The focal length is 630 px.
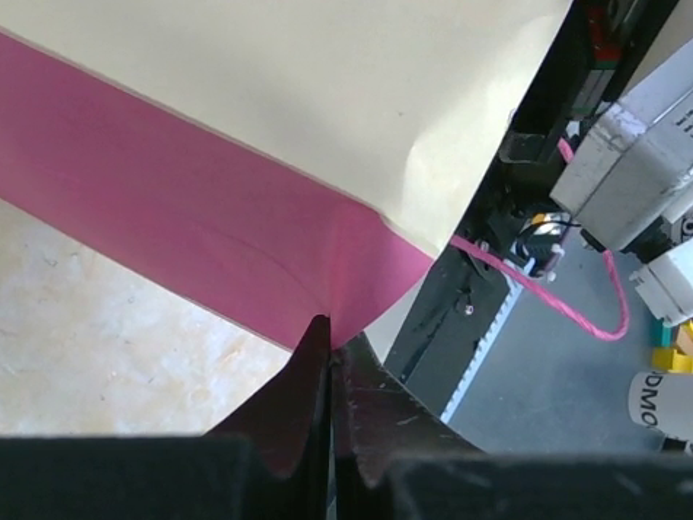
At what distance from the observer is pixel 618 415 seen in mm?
729

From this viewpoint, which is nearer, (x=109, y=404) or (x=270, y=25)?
(x=270, y=25)

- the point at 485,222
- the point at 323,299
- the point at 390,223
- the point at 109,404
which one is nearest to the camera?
the point at 390,223

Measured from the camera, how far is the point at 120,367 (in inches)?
13.13

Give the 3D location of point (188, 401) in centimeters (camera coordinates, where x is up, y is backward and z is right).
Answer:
(-8.1, -36.2, -9.1)

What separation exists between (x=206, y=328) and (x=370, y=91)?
0.29m

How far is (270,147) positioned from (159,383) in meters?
0.28

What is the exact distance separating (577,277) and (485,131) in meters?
0.60

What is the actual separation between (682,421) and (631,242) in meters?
0.62

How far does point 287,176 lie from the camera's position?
0.335 ft

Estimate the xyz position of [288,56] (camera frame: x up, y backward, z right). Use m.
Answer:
(0.033, -0.100, -0.009)

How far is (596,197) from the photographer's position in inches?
6.21

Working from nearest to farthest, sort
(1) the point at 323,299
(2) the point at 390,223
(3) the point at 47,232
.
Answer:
(2) the point at 390,223 → (1) the point at 323,299 → (3) the point at 47,232

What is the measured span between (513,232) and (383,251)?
0.49 meters

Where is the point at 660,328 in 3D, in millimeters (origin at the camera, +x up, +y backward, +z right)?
(-85, -791, 391)

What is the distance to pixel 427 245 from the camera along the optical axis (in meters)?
0.10

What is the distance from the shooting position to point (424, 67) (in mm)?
101

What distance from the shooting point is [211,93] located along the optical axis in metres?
0.10

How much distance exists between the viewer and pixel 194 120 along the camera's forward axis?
10.2 centimetres

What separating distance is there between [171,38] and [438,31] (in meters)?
0.04

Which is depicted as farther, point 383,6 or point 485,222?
point 485,222

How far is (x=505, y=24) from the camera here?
0.10 m

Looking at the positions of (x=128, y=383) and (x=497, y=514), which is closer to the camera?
(x=497, y=514)
